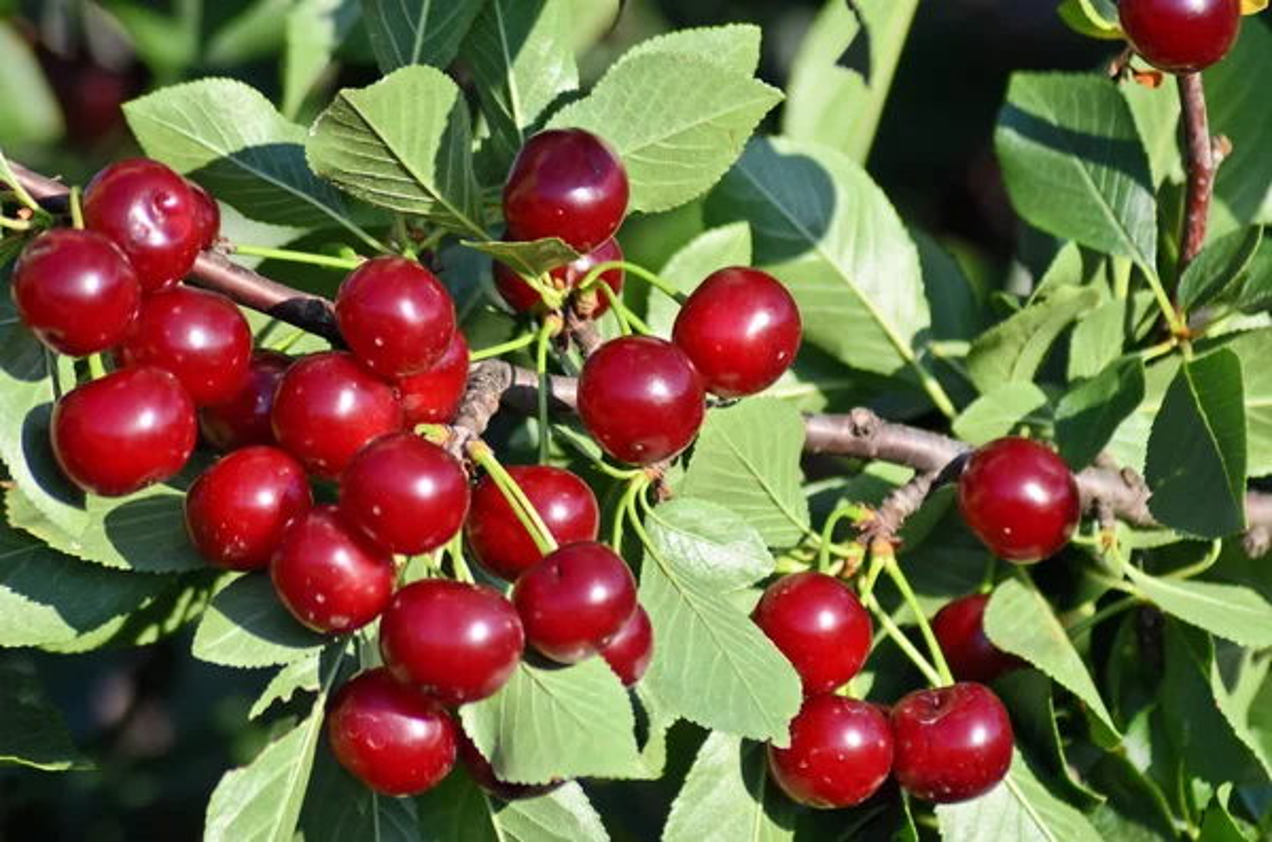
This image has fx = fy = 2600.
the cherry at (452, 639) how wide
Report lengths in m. approximately 0.020 m
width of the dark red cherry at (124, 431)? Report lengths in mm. approximately 20 mm
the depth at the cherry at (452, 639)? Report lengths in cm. approximately 35.3 cm
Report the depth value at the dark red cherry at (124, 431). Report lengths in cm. approximately 36.2 cm
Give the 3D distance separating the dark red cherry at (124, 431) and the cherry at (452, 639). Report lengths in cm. approximately 5.5 cm
